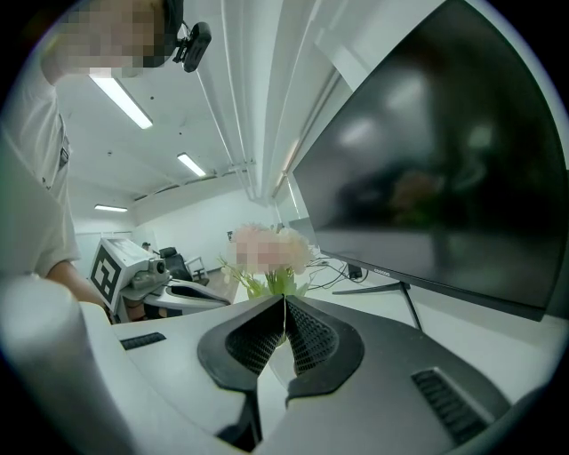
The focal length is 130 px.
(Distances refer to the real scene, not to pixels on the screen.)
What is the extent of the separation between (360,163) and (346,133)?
0.217 ft

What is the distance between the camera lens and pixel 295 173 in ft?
1.69

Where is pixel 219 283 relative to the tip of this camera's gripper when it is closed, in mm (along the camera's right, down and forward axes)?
(-1558, 1280, 2729)

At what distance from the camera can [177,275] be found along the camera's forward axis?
183.8cm

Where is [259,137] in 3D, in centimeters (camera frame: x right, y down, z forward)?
(-32.9, -111.0, 146.3)

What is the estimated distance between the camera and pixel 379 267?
0.878 ft

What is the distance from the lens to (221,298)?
15.9 centimetres

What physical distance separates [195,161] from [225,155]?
972 millimetres

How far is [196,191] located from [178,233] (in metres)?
1.45

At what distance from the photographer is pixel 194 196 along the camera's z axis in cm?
377.8

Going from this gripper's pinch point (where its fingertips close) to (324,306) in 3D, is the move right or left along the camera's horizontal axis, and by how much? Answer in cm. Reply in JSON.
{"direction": "right", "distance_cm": 3.4}

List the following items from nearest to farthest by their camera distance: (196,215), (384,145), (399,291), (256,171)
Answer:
1. (384,145)
2. (399,291)
3. (256,171)
4. (196,215)

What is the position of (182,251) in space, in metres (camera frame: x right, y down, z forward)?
(-3.153, 0.730, 3.498)

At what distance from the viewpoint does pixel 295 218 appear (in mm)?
2279

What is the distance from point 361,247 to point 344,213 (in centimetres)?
9.6

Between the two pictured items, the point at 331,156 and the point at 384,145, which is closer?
the point at 384,145

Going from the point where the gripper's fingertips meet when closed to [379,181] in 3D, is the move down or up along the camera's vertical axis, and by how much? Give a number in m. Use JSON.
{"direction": "up", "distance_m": 0.132}

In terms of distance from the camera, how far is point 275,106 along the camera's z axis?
91.3 cm

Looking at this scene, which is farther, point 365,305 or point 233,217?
point 233,217

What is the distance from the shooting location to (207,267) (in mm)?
3657

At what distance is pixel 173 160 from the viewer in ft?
8.54

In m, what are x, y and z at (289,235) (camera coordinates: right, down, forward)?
(0.004, 0.010, 0.149)

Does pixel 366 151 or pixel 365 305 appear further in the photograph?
pixel 365 305

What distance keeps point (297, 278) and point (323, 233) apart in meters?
0.27

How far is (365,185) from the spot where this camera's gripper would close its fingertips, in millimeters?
245

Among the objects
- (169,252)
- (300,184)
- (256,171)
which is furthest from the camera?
(256,171)

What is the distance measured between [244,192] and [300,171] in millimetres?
4079
